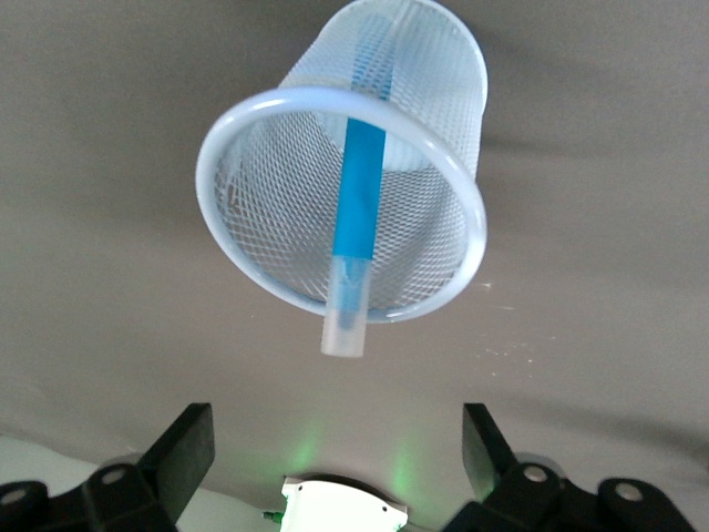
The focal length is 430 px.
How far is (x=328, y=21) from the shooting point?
0.590ft

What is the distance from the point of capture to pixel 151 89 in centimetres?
22.6

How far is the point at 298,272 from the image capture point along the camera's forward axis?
0.539 feet

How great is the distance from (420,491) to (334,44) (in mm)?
572

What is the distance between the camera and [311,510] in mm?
570

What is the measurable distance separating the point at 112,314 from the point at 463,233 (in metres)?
0.386

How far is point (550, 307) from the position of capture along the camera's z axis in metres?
0.274

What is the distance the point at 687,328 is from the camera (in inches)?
10.26

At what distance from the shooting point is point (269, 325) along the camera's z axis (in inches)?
14.20

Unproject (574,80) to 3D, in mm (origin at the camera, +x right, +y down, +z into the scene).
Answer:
(91, -78, 178)

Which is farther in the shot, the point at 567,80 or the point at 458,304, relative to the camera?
the point at 458,304

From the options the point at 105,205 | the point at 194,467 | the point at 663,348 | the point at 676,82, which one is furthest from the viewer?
the point at 105,205

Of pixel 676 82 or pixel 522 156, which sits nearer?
pixel 676 82

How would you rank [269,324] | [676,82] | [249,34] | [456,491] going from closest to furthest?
[676,82]
[249,34]
[269,324]
[456,491]

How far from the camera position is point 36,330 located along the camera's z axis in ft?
1.553

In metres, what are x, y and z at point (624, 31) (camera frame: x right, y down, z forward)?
(0.102, -0.090, 0.162)

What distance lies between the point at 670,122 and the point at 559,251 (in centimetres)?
8.2

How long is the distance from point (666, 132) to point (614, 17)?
0.187ft

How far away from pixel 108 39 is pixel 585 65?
22.2cm

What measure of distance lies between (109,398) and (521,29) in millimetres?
631

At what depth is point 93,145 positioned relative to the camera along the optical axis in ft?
0.862

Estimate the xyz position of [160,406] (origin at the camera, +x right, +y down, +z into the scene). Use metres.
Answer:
(-0.256, 0.180, 0.552)

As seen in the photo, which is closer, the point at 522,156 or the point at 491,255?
the point at 522,156
